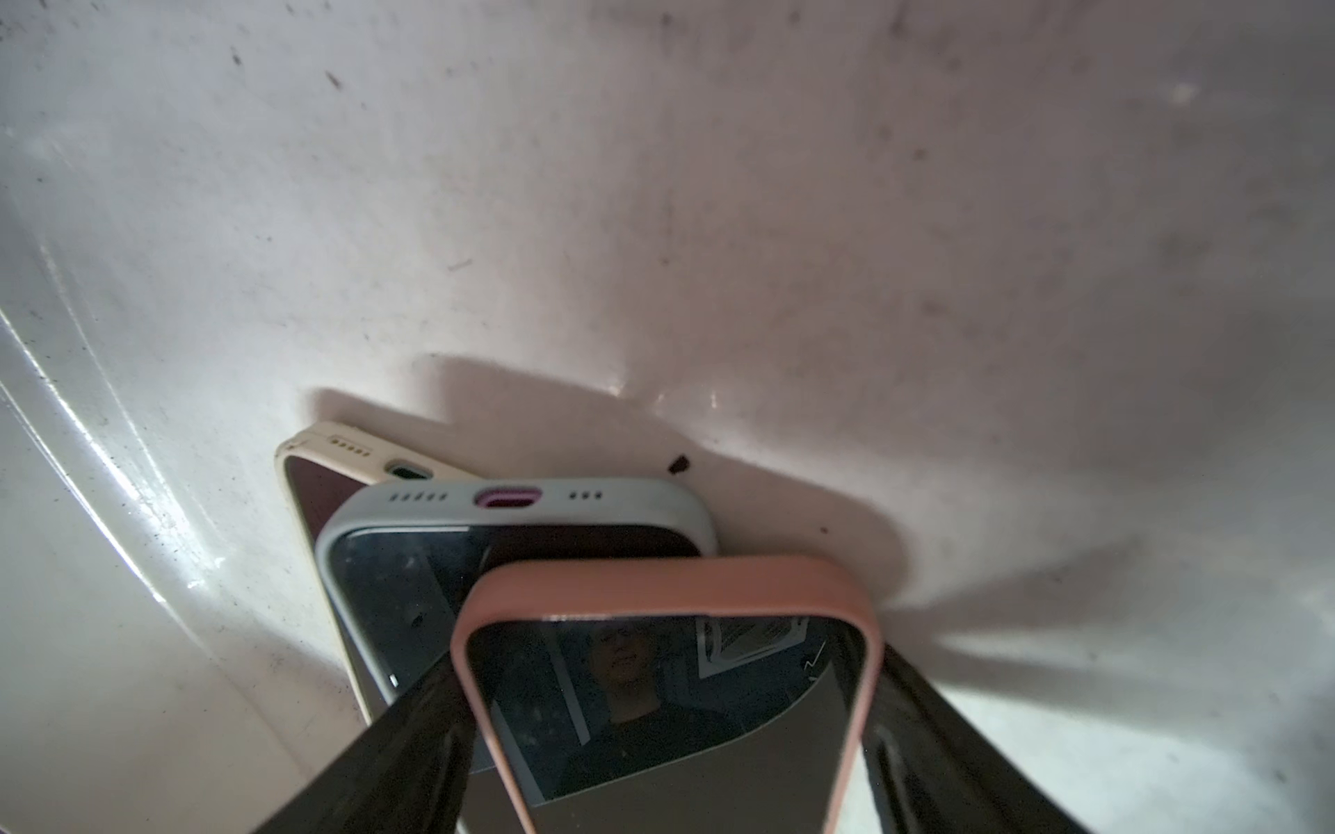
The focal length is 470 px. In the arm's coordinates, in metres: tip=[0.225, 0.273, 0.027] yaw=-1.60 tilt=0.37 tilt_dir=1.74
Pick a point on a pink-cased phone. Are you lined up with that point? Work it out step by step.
Pink-cased phone: at (664, 723)
Going straight down, the gripper lands at: (662, 674)
Error right in the picture ≈ 0.003 m
Error up in the picture ≈ -0.001 m
Picture right, in the arm's axes = (cos(yaw), sin(yaw)) = (cos(-1.60), sin(-1.60)) = (-0.029, -1.000)
Picture up, in the arm's axes = (-sin(yaw), cos(yaw)) = (1.000, -0.029)
Move = error right × picture right + error up × picture up = 0.003 × (-0.029, -1.000) + (-0.001) × (1.000, -0.029) = (-0.001, -0.003) m
Target = tip + move = (0.225, 0.273) + (-0.001, -0.003) = (0.224, 0.270) m
Distance to move = √((-0.001)² + (-0.003)²) = 0.003 m
Lined up (within 0.02 m)? 0.003 < 0.02, so yes
